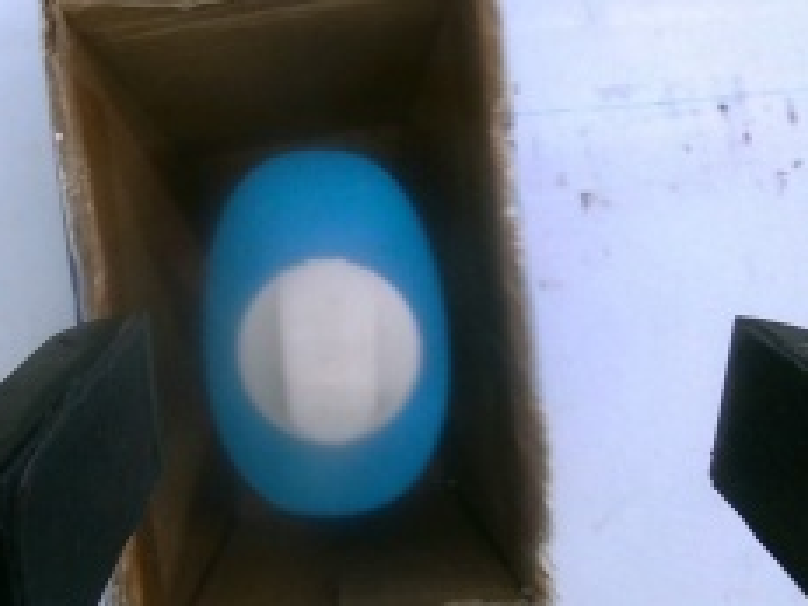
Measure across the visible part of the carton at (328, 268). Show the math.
Physical size ~ 9.6 cm
Edges: (81, 296), (515, 248)
Size in the image = sqrt((515 - 81)**2 + (296 - 248)**2) = 437 px
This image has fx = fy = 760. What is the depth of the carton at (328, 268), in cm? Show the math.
Distance from the camera = focal length * physical size / size in the image = 760 * 9.6 / 437 = 16.7 cm
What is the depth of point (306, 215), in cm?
17.1
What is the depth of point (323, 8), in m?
0.188
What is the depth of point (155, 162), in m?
0.242
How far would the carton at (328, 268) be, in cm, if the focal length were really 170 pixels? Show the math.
Distance from the camera = focal length * physical size / size in the image = 170 * 9.6 / 437 = 3.7 cm
